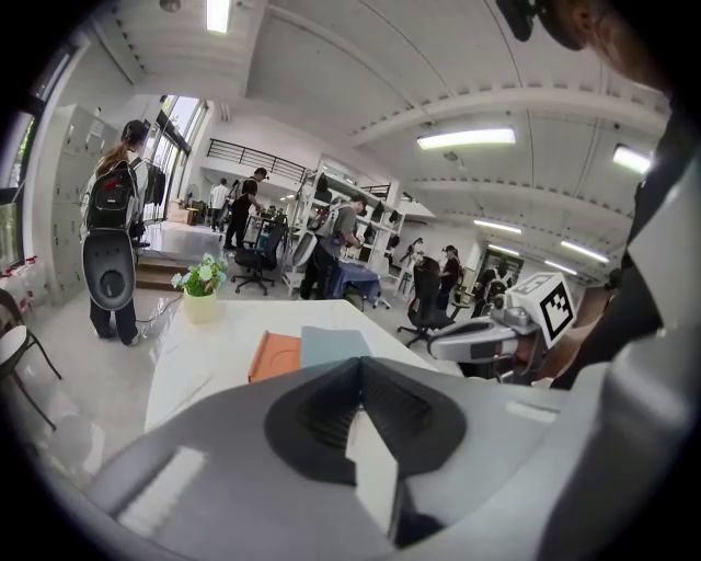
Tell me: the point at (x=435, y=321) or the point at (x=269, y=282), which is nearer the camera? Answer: That would be the point at (x=435, y=321).
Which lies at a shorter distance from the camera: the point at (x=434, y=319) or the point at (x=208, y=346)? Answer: Going with the point at (x=208, y=346).
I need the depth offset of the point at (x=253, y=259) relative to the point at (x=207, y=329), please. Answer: I'd say 1.61 m.
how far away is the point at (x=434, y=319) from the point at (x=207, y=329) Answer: They're about 1.94 m apart.
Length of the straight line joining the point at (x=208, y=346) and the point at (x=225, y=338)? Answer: Somewhere around 0.05 m.
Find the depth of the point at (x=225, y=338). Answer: It's 0.35 m away.
